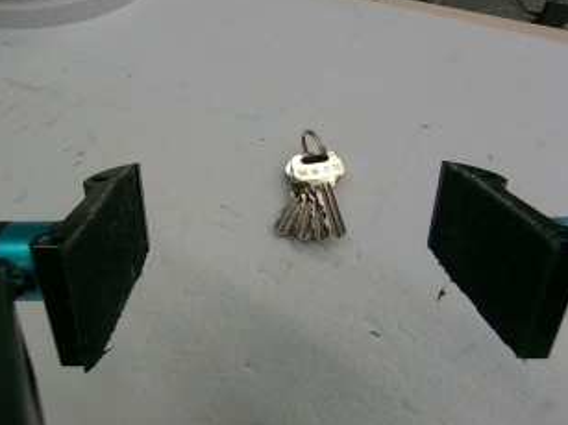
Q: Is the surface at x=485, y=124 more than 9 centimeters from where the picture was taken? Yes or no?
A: yes
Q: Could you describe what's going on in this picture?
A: A small bunch of silvery metal keys on a ring lies on a pale, slightly marked surface. Two black gripper jaws with teal parts behind them reach in from the left and right, with the keys lying in view between them.
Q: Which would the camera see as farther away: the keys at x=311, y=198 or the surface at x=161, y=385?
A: the keys at x=311, y=198
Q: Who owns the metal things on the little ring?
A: I can't tell from the photo who owns them.
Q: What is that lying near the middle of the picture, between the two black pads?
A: A bunch of keys on a ring
